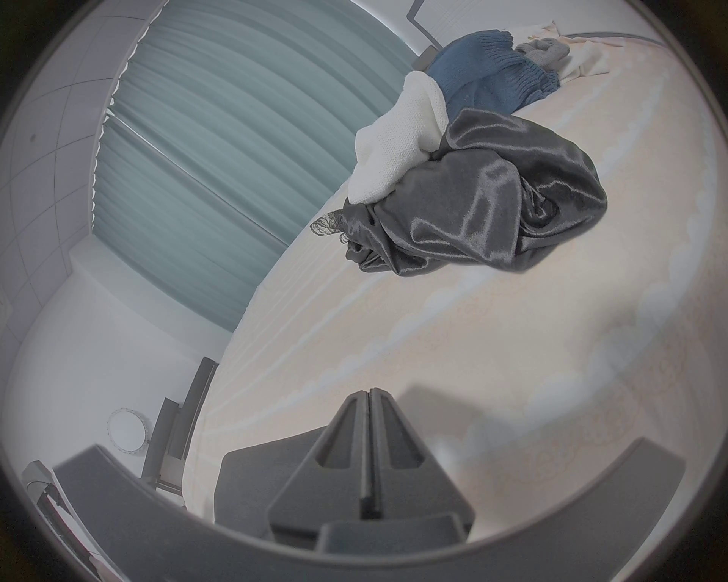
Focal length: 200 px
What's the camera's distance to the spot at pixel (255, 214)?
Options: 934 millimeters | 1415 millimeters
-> 1415 millimeters
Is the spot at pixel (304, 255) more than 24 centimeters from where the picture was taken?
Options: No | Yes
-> Yes
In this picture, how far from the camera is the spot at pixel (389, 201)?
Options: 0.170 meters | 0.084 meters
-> 0.170 meters
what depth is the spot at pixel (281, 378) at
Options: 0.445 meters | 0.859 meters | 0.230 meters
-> 0.230 meters
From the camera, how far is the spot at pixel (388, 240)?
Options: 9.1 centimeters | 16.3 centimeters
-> 16.3 centimeters
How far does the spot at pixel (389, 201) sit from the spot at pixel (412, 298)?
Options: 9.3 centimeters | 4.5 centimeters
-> 9.3 centimeters
